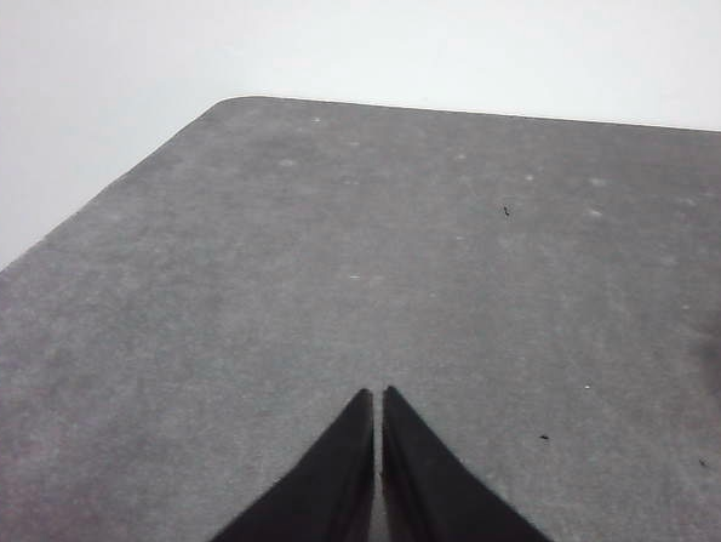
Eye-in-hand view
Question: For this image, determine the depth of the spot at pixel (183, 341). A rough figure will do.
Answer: 32 cm.

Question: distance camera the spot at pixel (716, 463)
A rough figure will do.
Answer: 25 cm.

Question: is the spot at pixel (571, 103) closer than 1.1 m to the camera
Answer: Yes.

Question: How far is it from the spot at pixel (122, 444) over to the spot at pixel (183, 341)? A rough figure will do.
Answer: 7 cm.

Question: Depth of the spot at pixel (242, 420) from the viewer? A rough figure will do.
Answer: 27 cm.

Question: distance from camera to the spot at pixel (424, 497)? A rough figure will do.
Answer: 8 cm.

